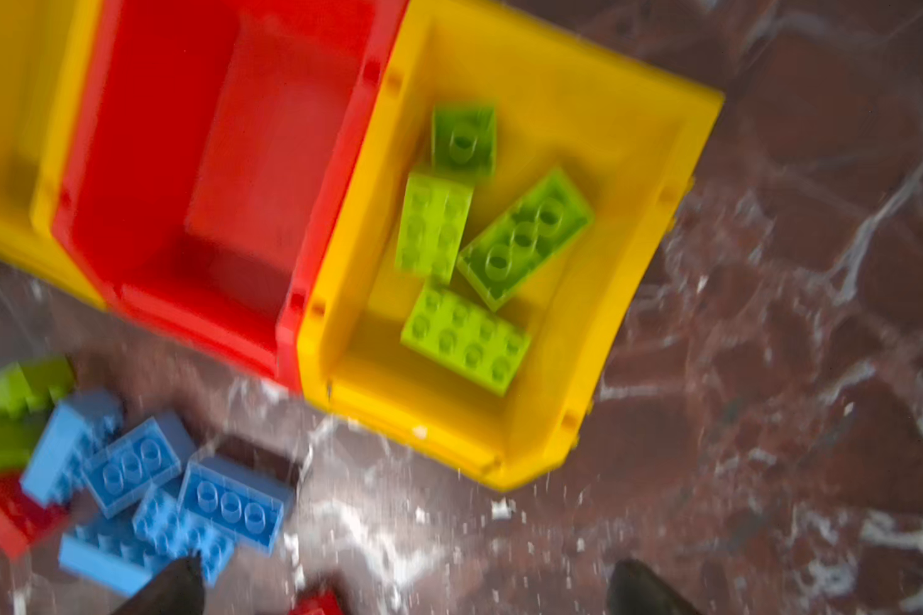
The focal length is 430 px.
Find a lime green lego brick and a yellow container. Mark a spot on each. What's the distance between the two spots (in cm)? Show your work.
Lime green lego brick: at (437, 199), depth ≈ 20.5 cm
Yellow container: at (601, 116), depth ≈ 17.6 cm
Difference across the image ≈ 7.0 cm
Depth difference = 20.5 − 17.6 = 2.9 cm
Total distance = √(difference across the image² + depth difference²) = √(7.0² + 2.9²) = 7.6 cm
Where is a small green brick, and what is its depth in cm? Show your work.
Location: (480, 346)
Edge pixels: (412, 310), (518, 366)
Size in the image = √((518 − 412)² + (366 − 310)²) = 120 px
Physical size ≈ 6.3 cm
Distance = focal length × physical size ÷ size in the image = 430 × 6.3 ÷ 120 = 22.6 cm
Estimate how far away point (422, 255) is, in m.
0.221
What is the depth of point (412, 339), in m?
0.232
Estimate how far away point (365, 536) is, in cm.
27.9
